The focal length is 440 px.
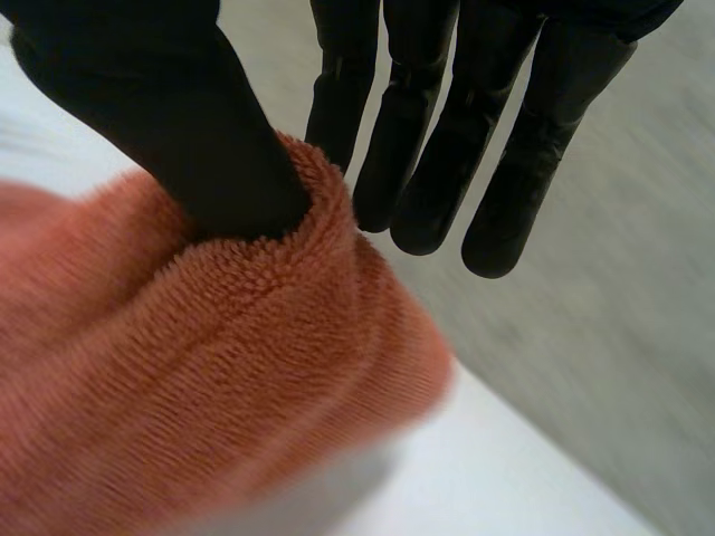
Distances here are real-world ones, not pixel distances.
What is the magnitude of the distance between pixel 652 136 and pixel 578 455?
37.8cm

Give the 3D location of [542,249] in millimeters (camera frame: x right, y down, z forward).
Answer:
(232, -18, 540)

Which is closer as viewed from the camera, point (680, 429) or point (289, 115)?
point (680, 429)

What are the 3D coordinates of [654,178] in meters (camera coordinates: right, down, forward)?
(0.336, -0.097, 0.488)

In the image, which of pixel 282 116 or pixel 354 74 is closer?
pixel 354 74

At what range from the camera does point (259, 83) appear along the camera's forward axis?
730 mm

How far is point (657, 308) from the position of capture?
1.597 ft

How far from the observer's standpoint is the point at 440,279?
59.7 cm

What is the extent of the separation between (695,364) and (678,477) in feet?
0.414

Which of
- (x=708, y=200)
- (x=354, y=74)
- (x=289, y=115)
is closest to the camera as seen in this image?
(x=354, y=74)

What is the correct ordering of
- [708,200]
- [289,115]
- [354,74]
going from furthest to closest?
[289,115] > [708,200] > [354,74]

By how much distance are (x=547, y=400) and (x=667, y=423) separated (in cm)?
12.3

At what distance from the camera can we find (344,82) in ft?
0.474

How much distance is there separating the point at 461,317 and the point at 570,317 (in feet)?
0.428

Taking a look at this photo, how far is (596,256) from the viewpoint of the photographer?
0.514m

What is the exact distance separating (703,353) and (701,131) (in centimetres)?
24.0

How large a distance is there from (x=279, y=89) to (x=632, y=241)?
1.809 ft

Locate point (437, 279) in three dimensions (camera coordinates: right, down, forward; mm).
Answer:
(114, 21, 599)

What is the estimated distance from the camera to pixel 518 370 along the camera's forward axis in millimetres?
552

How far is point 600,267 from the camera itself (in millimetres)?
512

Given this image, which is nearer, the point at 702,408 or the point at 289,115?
the point at 702,408

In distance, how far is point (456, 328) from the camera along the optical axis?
58.8cm

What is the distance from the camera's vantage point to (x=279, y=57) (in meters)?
0.712
